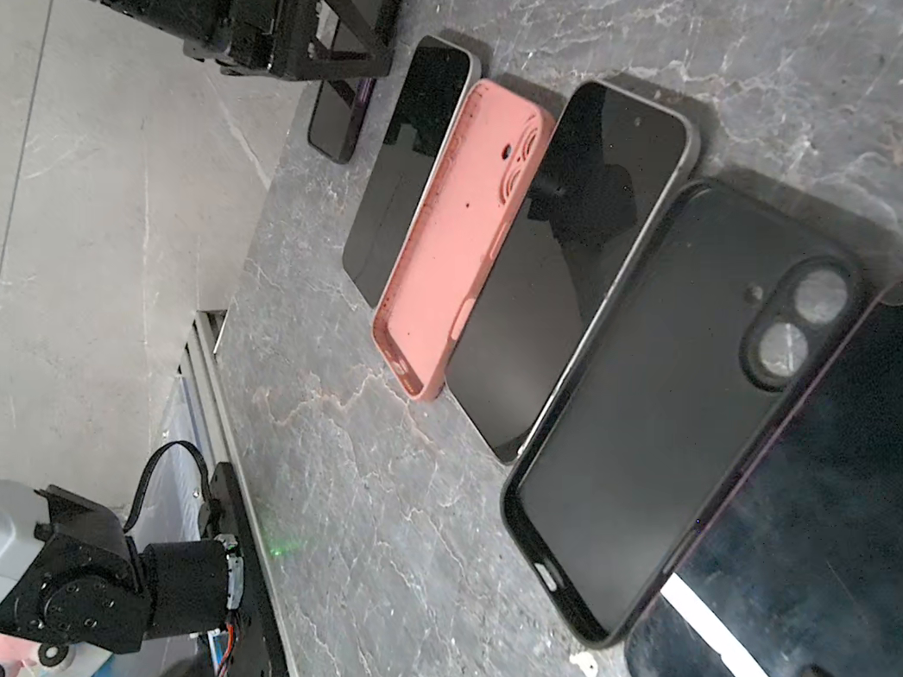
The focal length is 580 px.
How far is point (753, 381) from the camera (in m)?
0.183
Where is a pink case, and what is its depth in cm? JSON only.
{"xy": [503, 129], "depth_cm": 29.1}
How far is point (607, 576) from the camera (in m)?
0.213
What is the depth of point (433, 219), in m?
0.327
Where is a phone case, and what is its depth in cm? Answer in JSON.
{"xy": [659, 409], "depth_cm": 20.5}
